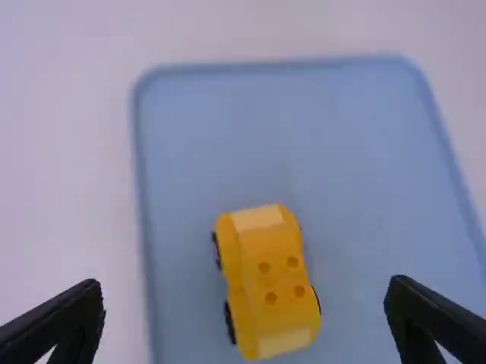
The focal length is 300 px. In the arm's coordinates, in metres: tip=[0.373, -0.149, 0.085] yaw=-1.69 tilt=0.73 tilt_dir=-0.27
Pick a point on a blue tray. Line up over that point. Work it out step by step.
Blue tray: pixel (212, 152)
Where the gripper would land: (224, 280)
Error right in the image ≈ -0.011 m
Error up in the image ≈ 0.097 m
Image right, in the arm's axes = (cos(yaw), sin(yaw)) = (cos(-1.69), sin(-1.69)) = (-0.119, -0.993)
Image up, in the arm's axes = (-sin(yaw), cos(yaw)) = (0.993, -0.119)
Move = error right × image right + error up × image up = -0.011 × (-0.119, -0.993) + 0.097 × (0.993, -0.119) = (0.098, -0.001) m
Target = tip + move = (0.373, -0.149) + (0.098, -0.001) = (0.471, -0.150) m
Distance to move = √(0.098² + (-0.001)²) = 0.098 m
Lined up before moving (within 0.02 m)? 0.098 ≥ 0.02, so no
